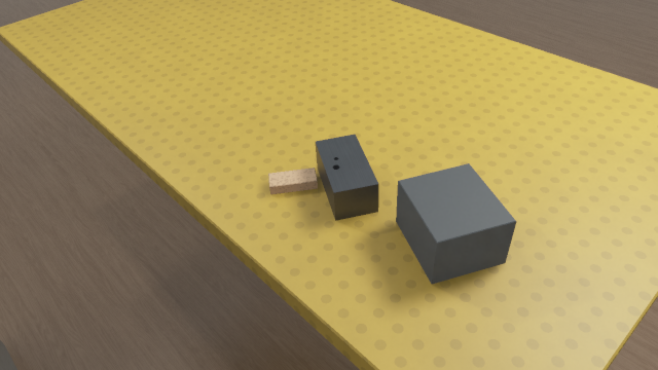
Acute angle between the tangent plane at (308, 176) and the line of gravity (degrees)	89°
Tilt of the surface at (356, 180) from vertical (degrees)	90°
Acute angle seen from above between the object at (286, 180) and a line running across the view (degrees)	8°
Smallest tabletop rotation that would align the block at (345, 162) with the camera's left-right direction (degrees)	77°
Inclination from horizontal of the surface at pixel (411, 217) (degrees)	90°
